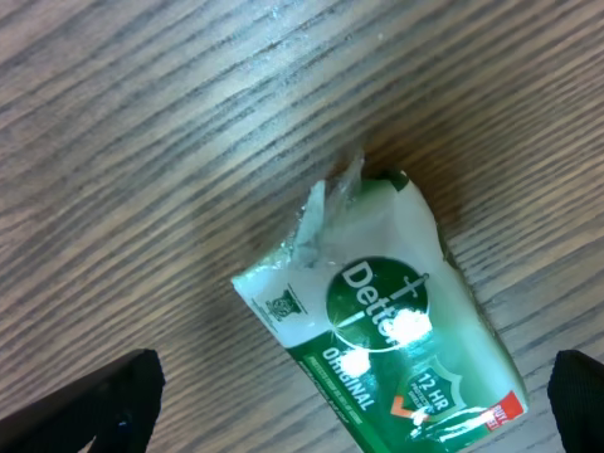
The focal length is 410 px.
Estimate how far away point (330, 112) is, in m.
0.121
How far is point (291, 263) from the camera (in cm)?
10.6
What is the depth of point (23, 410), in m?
0.065
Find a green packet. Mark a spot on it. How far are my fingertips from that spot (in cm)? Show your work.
Where the fingertips would meet: at (349, 374), depth ≈ 9.5 cm
Green packet: at (357, 295), depth ≈ 10.8 cm
Forward = object depth − fingertip depth = 10.8 − 9.5 = 1.3 cm
Right of the fingertips ≈ 0.2 cm
Down from the fingertips ≈ -1.6 cm
Distance = √(forward² + right² + down²) = √(1.3² + 0.2² + (-1.6)²) = 2.1 cm
